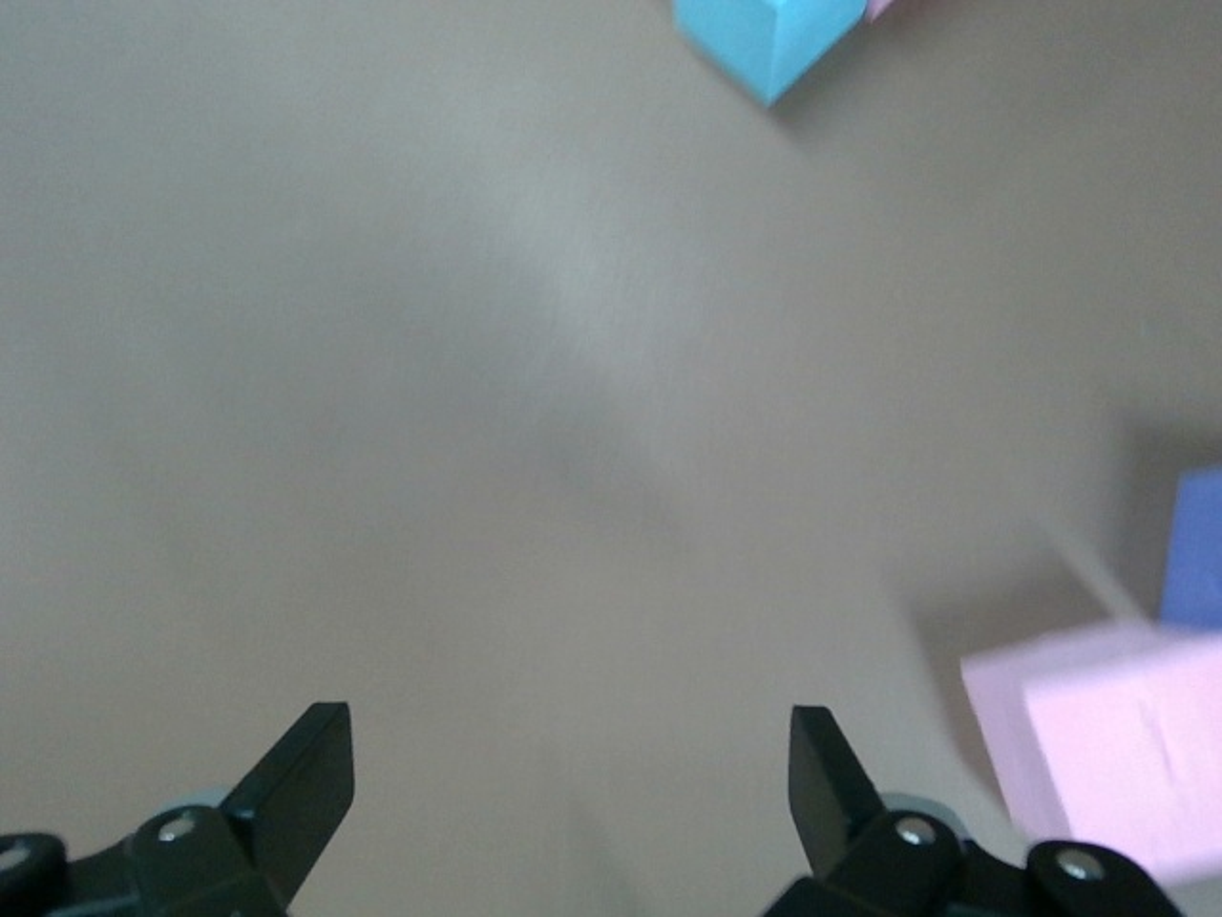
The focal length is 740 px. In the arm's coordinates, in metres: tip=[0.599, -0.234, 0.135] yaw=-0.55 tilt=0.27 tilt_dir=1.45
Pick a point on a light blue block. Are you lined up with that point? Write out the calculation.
Light blue block: pixel (766, 42)
Spot straight below the gripper: (632, 670)
Gap right in the image ≈ 0.065 m
Gap up in the image ≈ 0.248 m
Image right, in the arm's axes = (cos(yaw), sin(yaw)) = (cos(-0.55), sin(-0.55)) = (0.853, -0.523)
Image up, in the arm's axes = (-sin(yaw), cos(yaw)) = (0.523, 0.853)
Move = gap right × image right + gap up × image up = 0.065 × (0.853, -0.523) + 0.248 × (0.523, 0.853) = (0.185, 0.178) m
Target = tip + move = (0.599, -0.234) + (0.185, 0.178) = (0.784, -0.056) m
Length of the move = √(0.185² + 0.178²) = 0.257 m
Lined up (within 0.02 m)? 0.257 ≥ 0.02, so no
